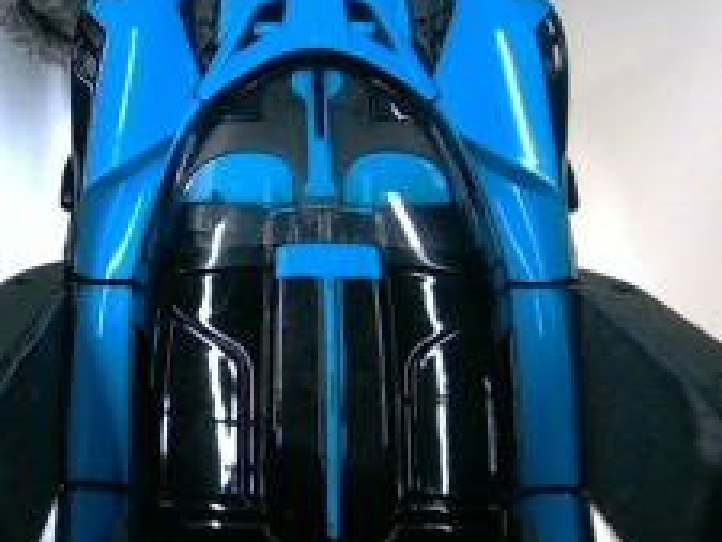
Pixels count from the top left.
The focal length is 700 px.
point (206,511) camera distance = 7.5 centimeters
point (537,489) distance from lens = 8.4 centimeters
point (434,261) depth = 8.4 centimeters
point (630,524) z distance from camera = 8.1 centimeters
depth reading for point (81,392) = 7.7 centimeters
